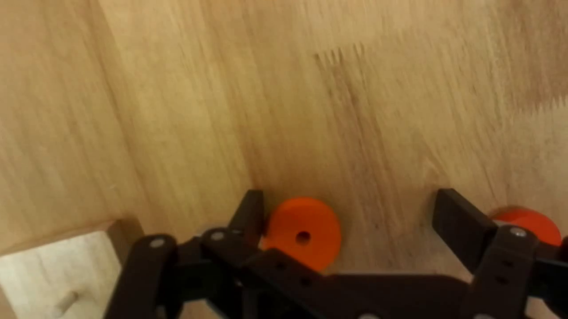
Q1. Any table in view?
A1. Yes

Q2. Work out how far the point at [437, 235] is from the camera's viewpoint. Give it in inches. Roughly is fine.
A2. 6 in

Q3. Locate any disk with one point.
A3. [310, 220]

